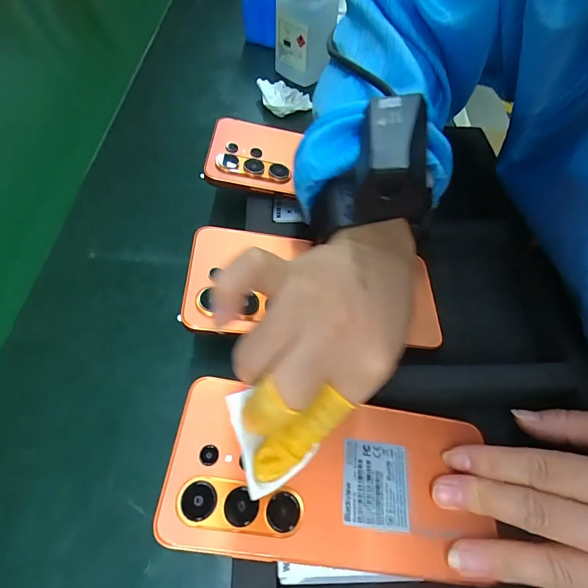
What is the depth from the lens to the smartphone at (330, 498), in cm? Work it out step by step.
Opposite edges: (166, 470), (496, 526)
True size across the line of sight ≈ 17.2 cm
Size in the image = √((496 - 166)² + (526 - 470)²) = 335 px
Focal length ≈ 360 px
Depth = focal length · true size / size in the image = 360 · 17.2 / 335 = 18.5 cm
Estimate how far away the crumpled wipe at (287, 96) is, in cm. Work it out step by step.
Opposite edges: (261, 100), (311, 101)
True size across the line of sight ≈ 5.4 cm
Size in the image = √((311 - 261)² + (101 - 100)²) = 50 px
Depth = focal length · true size / size in the image = 360 · 5.4 / 50 = 38.9 cm
